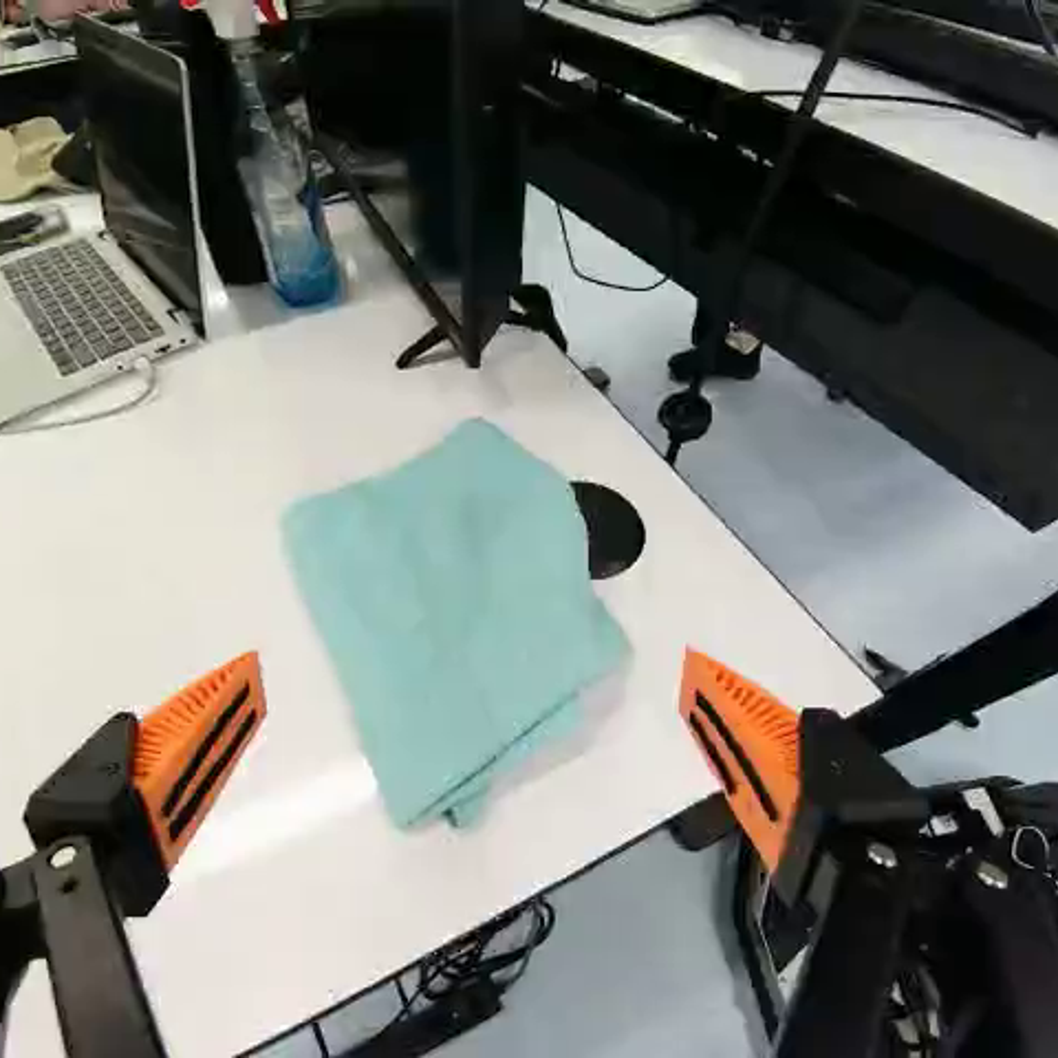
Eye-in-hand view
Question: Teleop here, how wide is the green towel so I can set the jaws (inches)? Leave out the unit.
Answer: 6.6

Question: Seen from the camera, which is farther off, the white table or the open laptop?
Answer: open laptop

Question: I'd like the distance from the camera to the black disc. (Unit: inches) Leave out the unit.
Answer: 15.2

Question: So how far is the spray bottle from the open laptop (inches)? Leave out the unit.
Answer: 10.6

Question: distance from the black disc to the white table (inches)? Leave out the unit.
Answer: 14.9

